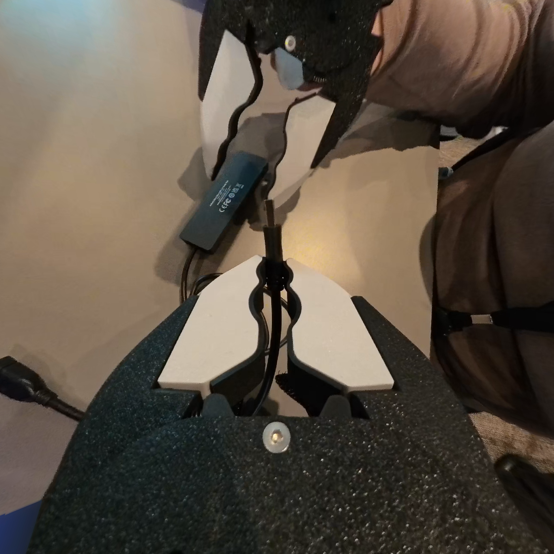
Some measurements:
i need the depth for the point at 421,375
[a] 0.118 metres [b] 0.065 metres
b
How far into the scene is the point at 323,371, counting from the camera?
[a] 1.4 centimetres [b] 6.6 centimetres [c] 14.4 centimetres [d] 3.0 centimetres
b
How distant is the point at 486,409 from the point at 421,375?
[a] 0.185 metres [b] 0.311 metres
b
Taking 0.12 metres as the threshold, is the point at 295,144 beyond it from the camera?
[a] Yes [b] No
a
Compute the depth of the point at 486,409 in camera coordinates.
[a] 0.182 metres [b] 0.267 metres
b
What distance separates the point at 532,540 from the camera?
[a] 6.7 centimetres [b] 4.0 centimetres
b
